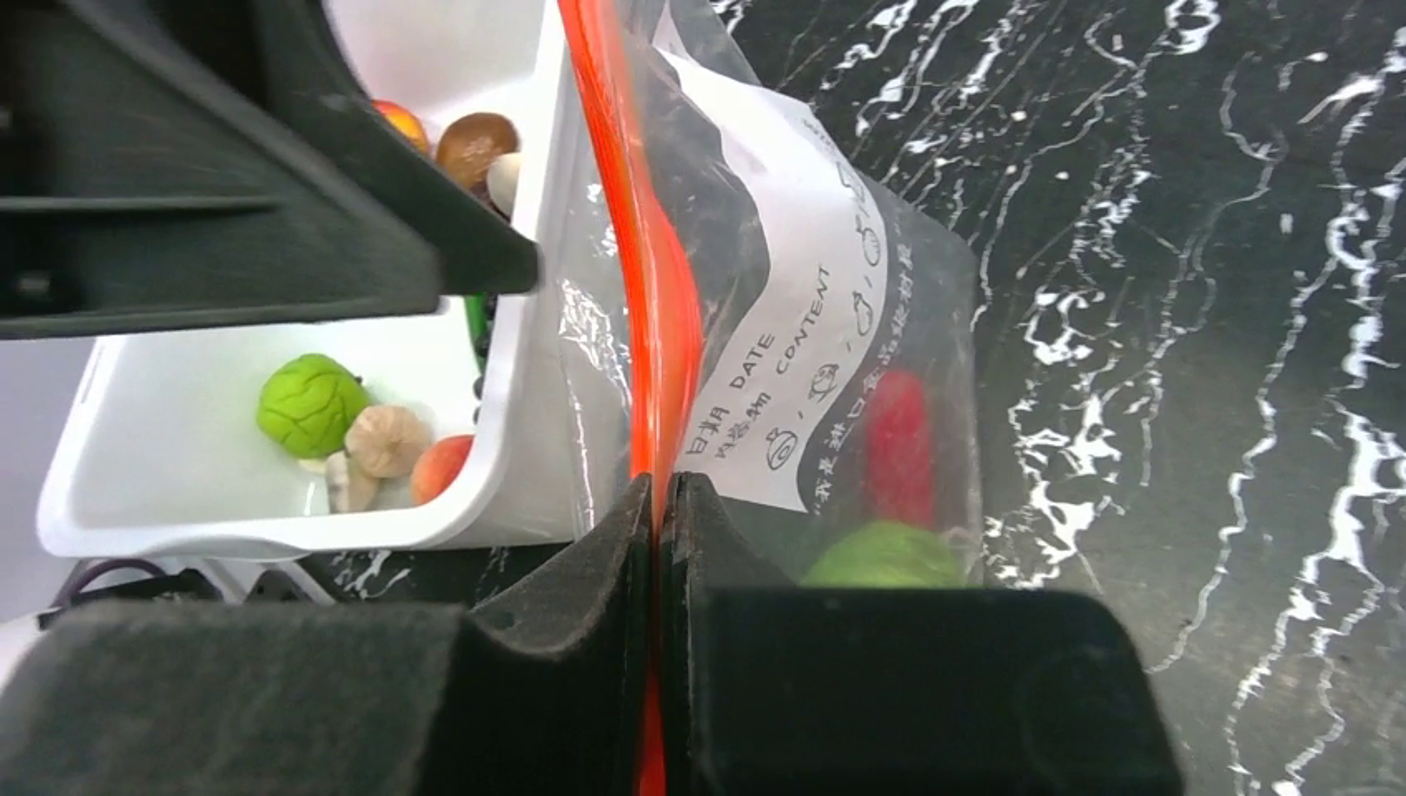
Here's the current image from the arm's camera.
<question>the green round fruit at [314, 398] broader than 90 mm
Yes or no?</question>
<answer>No</answer>
